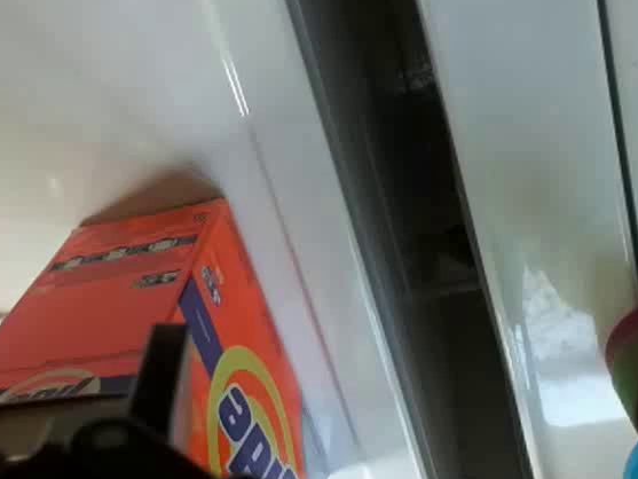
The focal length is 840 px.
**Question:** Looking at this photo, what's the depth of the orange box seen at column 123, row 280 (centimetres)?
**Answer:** 41.6

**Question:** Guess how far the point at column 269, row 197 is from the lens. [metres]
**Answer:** 0.493

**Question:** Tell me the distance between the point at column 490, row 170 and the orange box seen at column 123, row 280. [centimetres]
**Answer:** 21.1

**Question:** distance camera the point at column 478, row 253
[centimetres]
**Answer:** 51.2

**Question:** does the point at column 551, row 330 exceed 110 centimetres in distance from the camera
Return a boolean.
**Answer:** false

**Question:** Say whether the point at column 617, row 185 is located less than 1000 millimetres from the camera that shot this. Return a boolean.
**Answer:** true

